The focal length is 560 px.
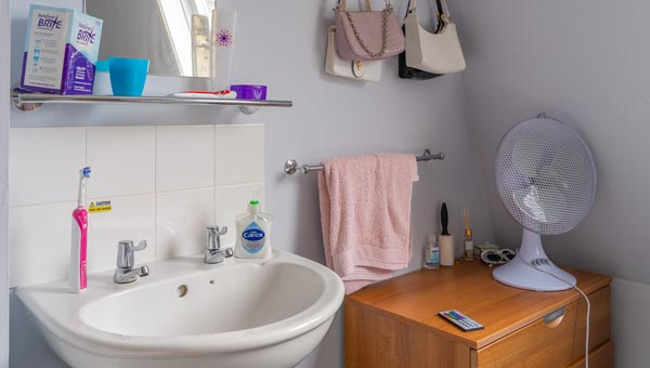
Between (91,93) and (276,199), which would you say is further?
(276,199)

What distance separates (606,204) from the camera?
199 cm

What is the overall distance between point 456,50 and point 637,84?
56 centimetres

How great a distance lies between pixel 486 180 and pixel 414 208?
1.46 ft

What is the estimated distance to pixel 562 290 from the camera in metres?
1.83

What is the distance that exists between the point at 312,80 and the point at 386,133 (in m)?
0.37

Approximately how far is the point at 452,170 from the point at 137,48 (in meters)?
1.29

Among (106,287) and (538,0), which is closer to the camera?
(106,287)

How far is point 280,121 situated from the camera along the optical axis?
1578mm

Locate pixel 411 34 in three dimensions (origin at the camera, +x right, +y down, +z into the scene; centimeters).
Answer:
(28, -48, 180)

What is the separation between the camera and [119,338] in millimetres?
910

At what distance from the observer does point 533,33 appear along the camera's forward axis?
5.98 ft

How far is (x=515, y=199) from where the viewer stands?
1.85m

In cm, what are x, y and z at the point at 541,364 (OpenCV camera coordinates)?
(64, 53, 167)

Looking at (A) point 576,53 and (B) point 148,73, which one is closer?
(B) point 148,73

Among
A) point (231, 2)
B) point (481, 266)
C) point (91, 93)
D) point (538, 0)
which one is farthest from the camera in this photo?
point (481, 266)

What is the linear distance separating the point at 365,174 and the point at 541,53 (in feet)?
2.37

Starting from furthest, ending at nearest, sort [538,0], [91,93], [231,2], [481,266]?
[481,266], [538,0], [231,2], [91,93]

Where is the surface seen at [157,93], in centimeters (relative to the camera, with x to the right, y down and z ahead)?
(-39, -21, 132)

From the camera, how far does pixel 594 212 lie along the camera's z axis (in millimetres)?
2031

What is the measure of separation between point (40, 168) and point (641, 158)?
5.71 feet

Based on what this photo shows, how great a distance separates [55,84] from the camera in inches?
42.0

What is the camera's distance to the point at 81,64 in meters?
1.10
